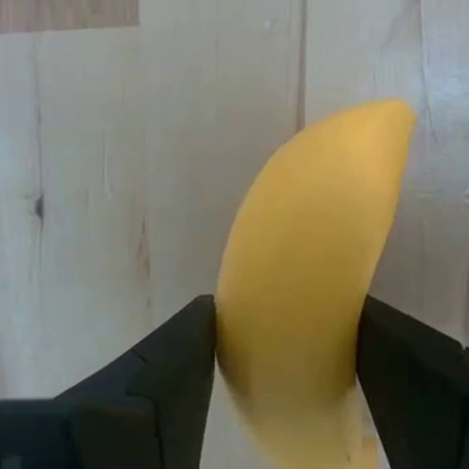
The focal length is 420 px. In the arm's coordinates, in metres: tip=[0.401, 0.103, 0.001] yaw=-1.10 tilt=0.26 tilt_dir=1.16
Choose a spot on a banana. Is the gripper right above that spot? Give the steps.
Banana: at (314, 216)
Going straight down, the gripper lands at: (283, 308)
Gap right in the image ≈ 0.006 m
Gap up in the image ≈ 0.026 m
Image right, in the arm's axes = (cos(yaw), sin(yaw)) = (cos(-1.10), sin(-1.10)) = (0.454, -0.891)
Image up, in the arm's axes = (-sin(yaw), cos(yaw)) = (0.891, 0.454)
Move = gap right * image right + gap up * image up = 0.006 * (0.454, -0.891) + 0.026 * (0.891, 0.454) = (0.026, 0.006) m
Goal = tip + move = (0.401, 0.103) + (0.026, 0.006) = (0.427, 0.109) m
Length of the move = sqrt(0.026^2 + 0.006^2) = 0.027 m
Lined up (within 0.02 m)? 0.027 >= 0.02, so no
